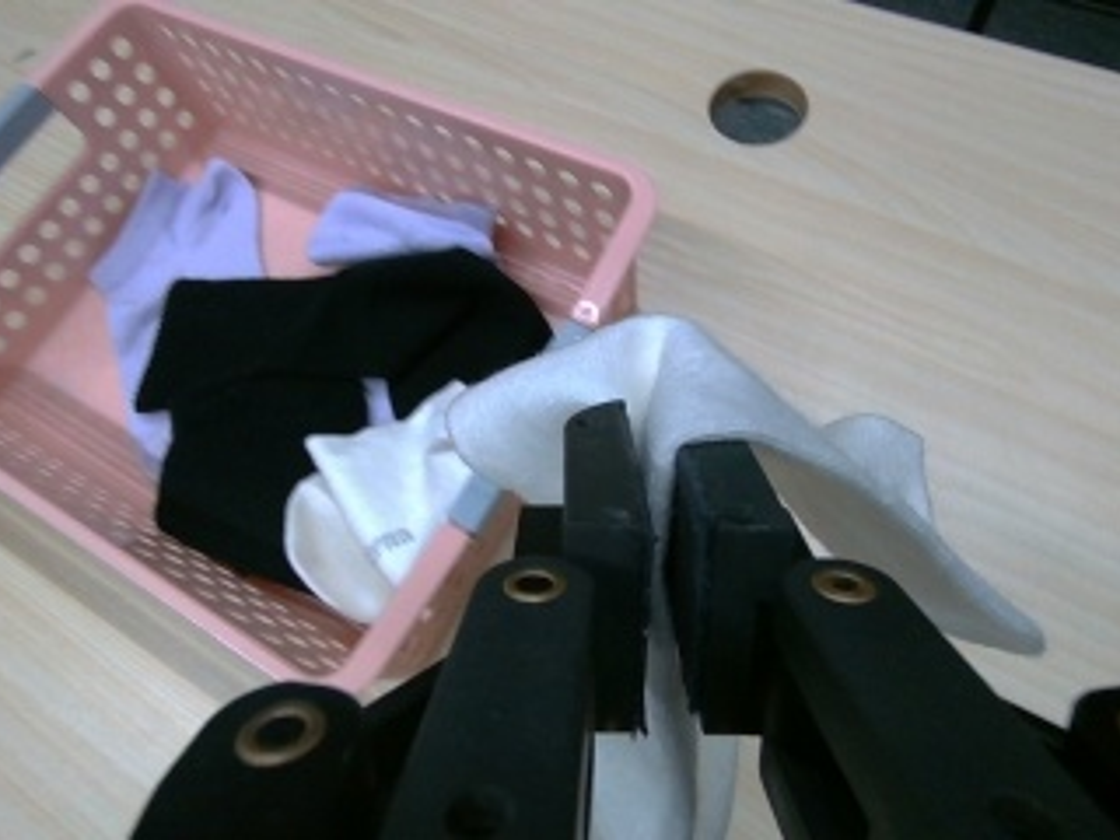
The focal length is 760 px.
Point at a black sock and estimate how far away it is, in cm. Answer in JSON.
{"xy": [313, 376], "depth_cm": 32.8}
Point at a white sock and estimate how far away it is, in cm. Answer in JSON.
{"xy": [365, 516], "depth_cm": 27.2}
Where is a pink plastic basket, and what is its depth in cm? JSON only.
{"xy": [575, 173], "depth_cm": 29.0}
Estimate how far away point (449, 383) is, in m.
0.333
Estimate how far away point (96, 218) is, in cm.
38.5
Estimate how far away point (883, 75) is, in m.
0.379
